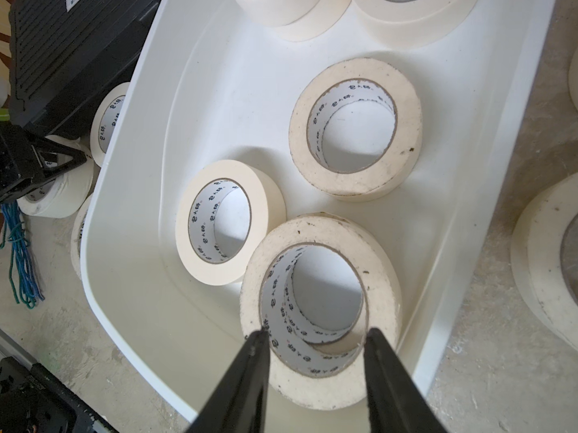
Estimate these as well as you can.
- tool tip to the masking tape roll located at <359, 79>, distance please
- It measures 8.2 in.
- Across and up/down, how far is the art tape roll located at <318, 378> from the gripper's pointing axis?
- Move the gripper 0.1 in right and 3.6 in down.
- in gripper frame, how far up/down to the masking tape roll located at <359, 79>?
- It's 2.4 in up in the gripper's frame.
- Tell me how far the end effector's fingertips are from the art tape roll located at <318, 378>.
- That's about 4.0 in.
